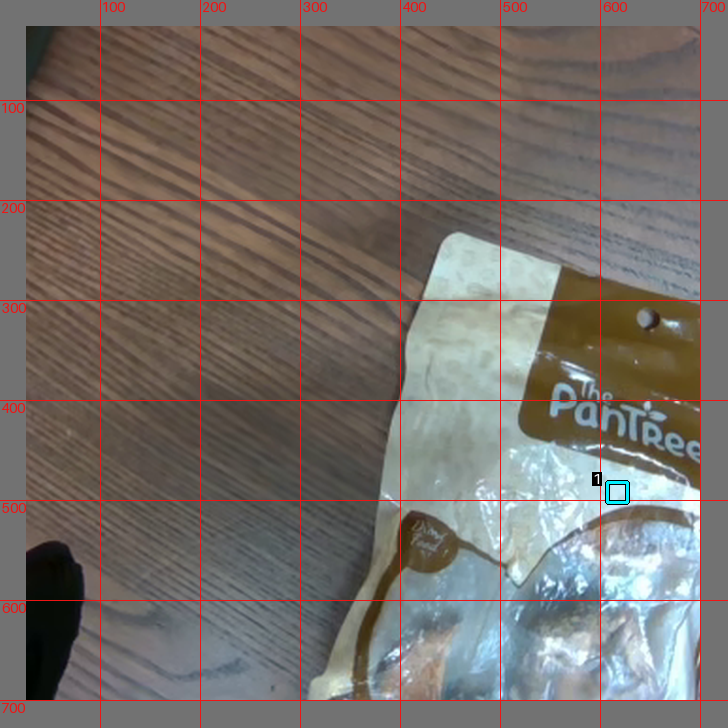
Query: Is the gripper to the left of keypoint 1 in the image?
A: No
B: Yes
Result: B
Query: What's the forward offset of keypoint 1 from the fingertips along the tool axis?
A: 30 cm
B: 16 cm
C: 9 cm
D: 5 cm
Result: C
